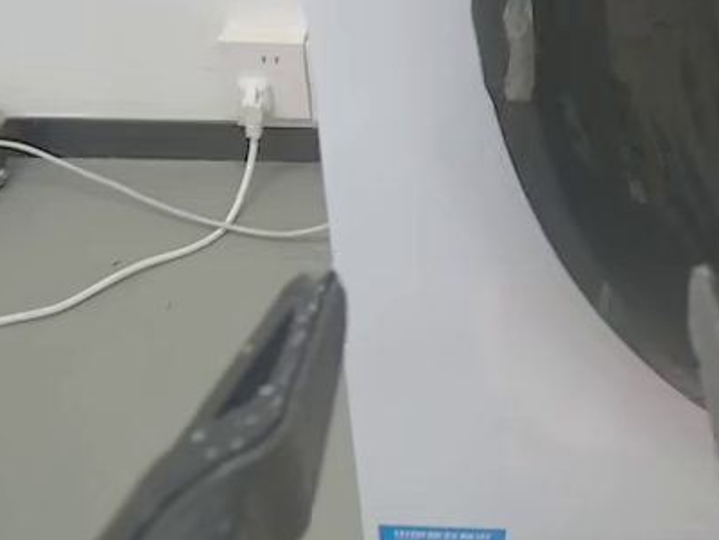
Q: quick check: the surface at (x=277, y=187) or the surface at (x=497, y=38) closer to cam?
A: the surface at (x=497, y=38)
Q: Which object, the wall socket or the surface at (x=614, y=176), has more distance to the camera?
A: the wall socket
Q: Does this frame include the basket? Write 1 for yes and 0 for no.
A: 0
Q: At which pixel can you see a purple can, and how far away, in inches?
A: not in the image
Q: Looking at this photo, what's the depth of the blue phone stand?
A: can't see any blue phone stand
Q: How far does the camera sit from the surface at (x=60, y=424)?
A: 31.8 in
